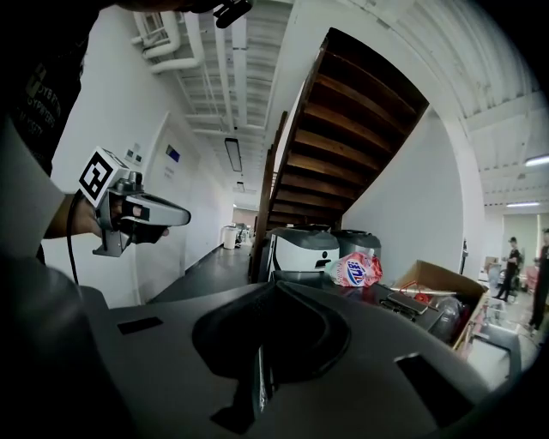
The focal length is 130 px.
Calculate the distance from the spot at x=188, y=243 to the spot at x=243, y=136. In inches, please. 86.6
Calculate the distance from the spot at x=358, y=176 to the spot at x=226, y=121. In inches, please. 73.9
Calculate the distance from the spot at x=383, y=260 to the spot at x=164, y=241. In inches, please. 108.0
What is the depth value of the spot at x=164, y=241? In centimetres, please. 134.7
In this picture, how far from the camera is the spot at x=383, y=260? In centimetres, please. 126.5
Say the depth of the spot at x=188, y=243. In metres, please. 2.062
